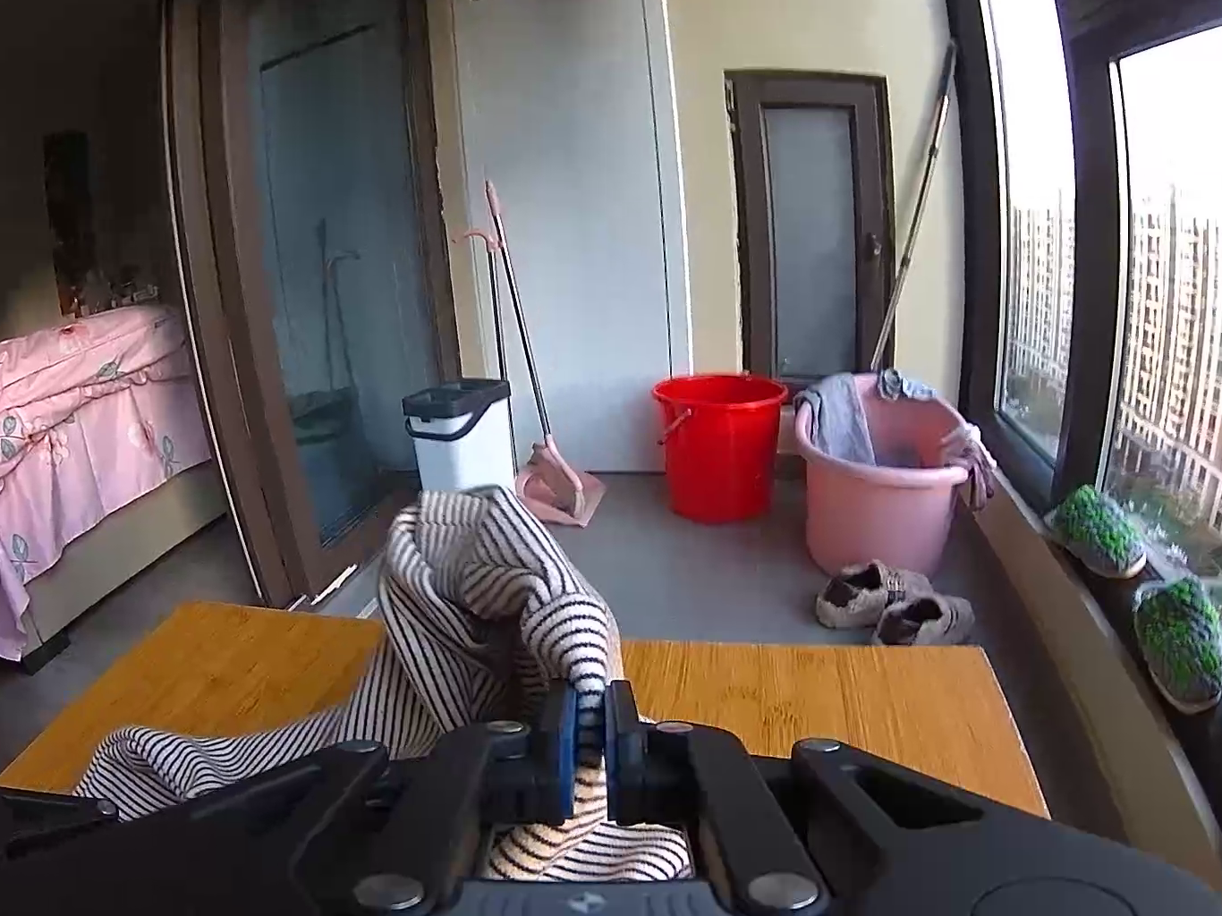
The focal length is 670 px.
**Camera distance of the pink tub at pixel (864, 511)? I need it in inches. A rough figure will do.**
50 in.

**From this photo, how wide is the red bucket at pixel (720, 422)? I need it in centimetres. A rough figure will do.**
28 cm.

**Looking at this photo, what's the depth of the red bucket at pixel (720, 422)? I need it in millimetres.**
1527 mm.

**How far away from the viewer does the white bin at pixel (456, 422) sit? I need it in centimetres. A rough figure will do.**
142 cm.

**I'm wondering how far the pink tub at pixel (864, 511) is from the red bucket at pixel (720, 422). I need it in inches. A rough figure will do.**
17 in.

